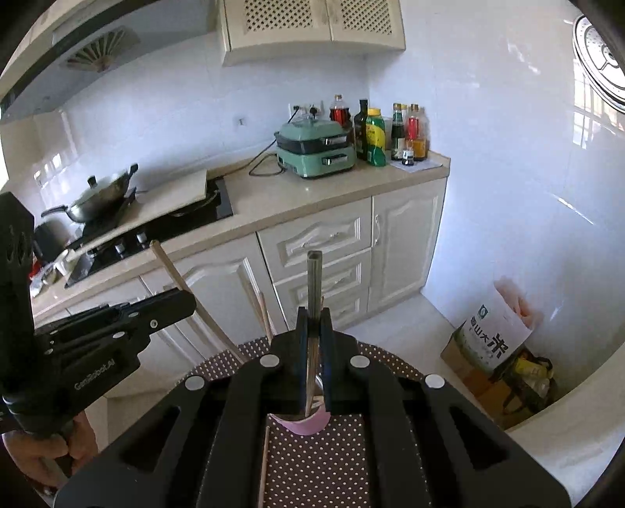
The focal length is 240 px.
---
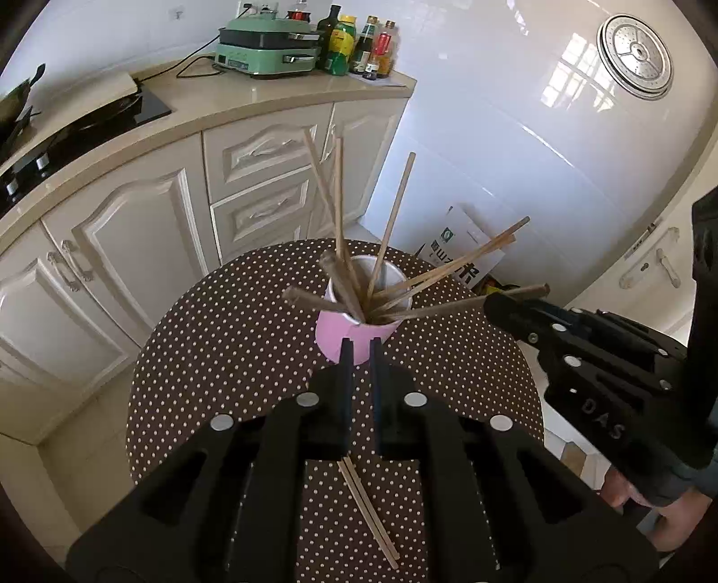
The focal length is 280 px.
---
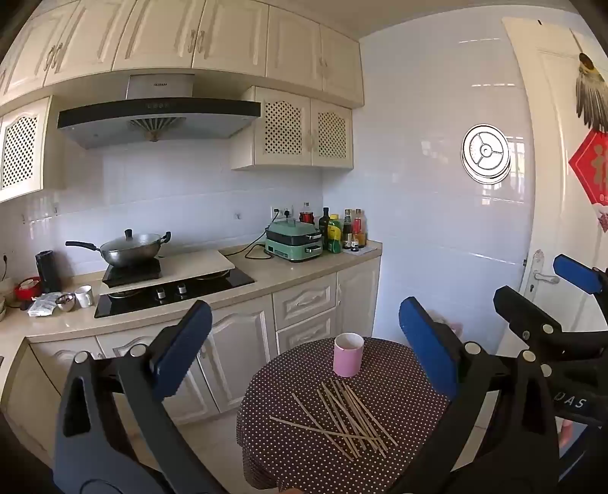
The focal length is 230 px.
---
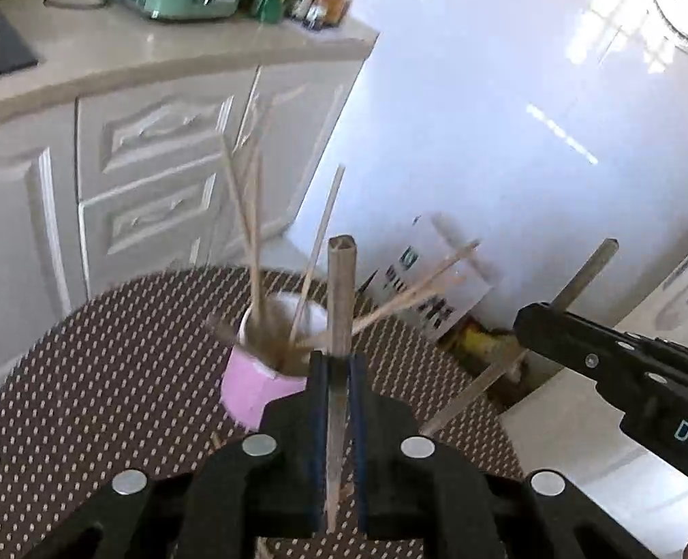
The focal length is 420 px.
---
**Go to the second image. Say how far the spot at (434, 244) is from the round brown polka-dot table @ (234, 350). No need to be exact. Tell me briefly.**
Somewhere around 35in.

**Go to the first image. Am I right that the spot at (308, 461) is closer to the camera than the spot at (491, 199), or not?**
Yes.

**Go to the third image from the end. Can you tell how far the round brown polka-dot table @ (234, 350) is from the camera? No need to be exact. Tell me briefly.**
11in or so.

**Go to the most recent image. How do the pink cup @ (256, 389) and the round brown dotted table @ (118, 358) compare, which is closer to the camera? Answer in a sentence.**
It's the pink cup.

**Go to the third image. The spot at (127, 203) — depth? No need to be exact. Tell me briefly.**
Somewhere near 39in.

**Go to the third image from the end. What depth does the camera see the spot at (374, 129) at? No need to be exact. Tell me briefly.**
Roughly 36in from the viewpoint.

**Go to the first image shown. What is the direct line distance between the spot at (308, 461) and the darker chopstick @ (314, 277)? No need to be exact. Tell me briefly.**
About 13in.

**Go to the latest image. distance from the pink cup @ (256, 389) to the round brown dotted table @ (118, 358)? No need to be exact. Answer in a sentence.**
I'd say 6in.

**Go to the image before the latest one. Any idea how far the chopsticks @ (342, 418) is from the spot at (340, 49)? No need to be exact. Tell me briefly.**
71in

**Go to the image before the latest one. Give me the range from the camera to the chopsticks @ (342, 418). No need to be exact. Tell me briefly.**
16in, roughly.

